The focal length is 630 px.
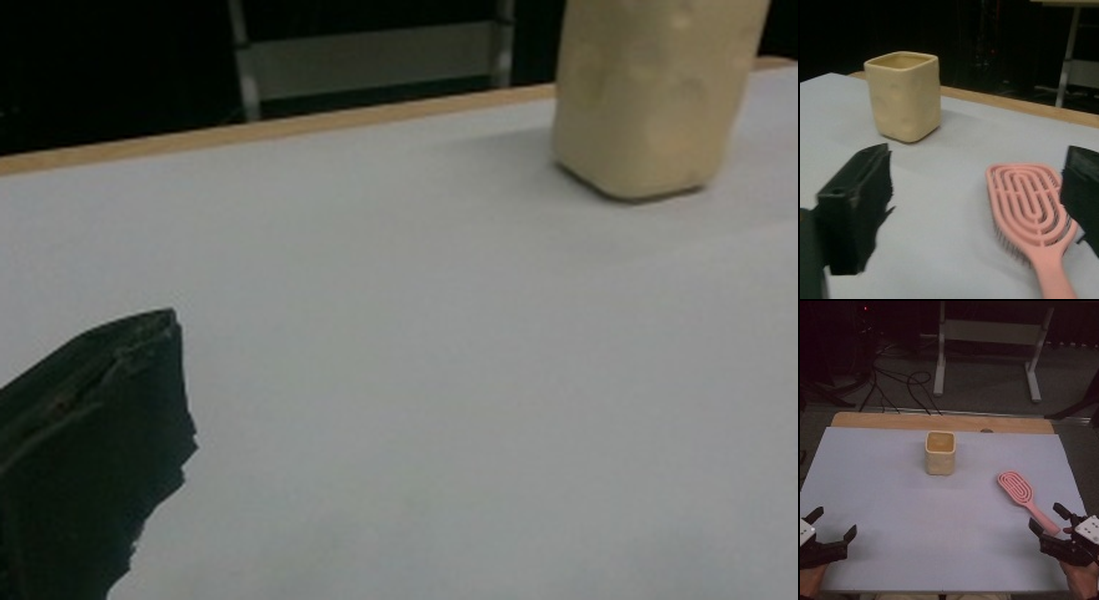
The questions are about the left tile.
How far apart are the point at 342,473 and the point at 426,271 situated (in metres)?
0.123

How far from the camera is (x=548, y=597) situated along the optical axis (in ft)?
0.532

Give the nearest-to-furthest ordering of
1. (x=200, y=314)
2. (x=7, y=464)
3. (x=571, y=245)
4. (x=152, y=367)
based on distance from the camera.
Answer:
1. (x=7, y=464)
2. (x=152, y=367)
3. (x=200, y=314)
4. (x=571, y=245)

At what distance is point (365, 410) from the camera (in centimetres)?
22.2

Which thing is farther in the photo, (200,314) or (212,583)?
(200,314)

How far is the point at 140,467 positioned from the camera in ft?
0.264

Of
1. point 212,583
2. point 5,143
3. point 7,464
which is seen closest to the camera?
point 7,464

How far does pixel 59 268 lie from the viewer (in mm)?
305

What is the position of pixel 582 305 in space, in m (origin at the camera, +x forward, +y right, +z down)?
(0.270, 0.080, 0.003)

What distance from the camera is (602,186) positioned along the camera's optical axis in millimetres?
351

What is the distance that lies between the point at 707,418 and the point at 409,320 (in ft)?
0.396

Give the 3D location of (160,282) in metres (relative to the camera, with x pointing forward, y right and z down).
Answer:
(0.294, -0.109, -0.008)

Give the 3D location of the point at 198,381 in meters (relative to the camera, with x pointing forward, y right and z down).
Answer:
(0.238, -0.074, 0.030)

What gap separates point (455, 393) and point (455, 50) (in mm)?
1798

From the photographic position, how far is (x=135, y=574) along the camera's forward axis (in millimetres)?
173

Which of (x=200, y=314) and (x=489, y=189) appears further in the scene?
(x=489, y=189)

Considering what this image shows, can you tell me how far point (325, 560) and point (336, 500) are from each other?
2.1cm

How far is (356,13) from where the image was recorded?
1.767m

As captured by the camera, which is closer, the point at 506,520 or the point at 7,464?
the point at 7,464

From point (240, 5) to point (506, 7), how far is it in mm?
726

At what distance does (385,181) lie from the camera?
0.382 meters

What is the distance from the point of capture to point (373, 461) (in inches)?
7.97

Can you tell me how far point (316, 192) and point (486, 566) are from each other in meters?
0.250
